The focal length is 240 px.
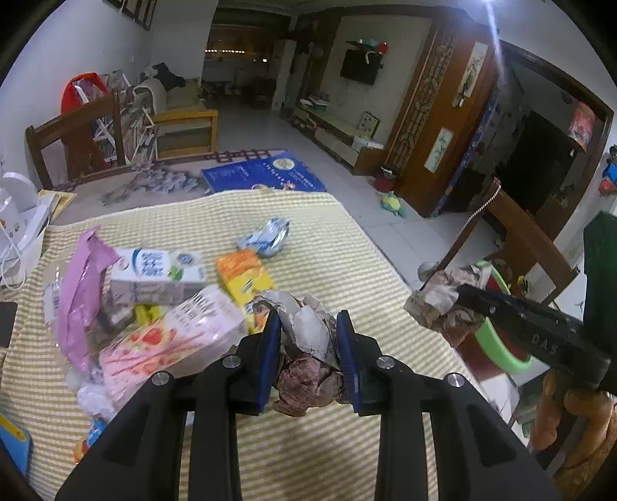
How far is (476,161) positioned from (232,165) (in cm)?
272.4

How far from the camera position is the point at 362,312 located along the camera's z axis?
334 millimetres

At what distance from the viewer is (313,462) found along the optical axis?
7.10 inches

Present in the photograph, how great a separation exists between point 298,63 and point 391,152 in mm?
3040

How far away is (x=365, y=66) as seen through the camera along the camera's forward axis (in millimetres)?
2220

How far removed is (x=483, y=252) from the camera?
2161 millimetres

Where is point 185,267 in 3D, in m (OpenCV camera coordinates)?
(-0.135, 0.008, 0.235)

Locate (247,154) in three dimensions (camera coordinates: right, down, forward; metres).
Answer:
(-0.176, -0.302, 0.619)

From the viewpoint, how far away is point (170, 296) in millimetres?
222

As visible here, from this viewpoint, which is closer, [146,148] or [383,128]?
[146,148]

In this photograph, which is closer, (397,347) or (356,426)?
(356,426)

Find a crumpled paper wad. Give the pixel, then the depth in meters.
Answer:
(309, 347), 0.099 meters

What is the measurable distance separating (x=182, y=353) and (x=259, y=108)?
504.8cm

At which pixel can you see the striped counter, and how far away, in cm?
(347,239), 44.1 cm

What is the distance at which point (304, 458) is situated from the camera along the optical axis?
0.18 m

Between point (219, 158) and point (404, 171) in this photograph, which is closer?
point (219, 158)

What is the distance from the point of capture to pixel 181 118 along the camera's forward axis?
4.647 feet

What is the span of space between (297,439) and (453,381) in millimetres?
209

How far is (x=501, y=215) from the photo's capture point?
1.753 feet
